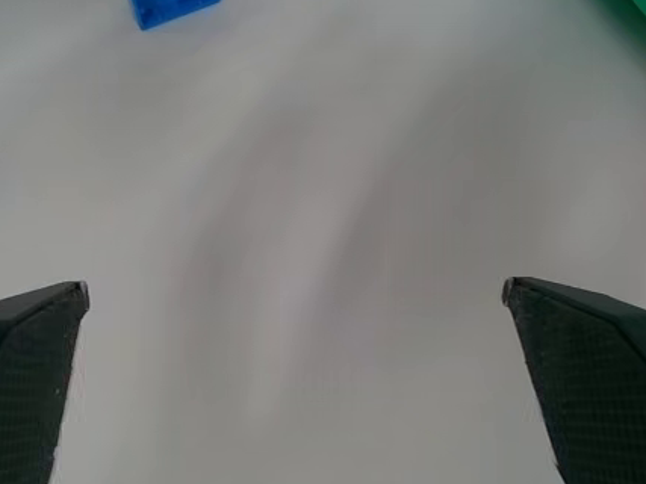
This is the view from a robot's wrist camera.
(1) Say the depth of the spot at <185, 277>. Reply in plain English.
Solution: The spot at <185, 277> sits 0.166 meters from the camera.
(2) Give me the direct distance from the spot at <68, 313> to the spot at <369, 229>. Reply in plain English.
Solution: From the spot at <68, 313> to the spot at <369, 229> it is 0.101 meters.
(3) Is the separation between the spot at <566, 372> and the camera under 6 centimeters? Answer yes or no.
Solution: no
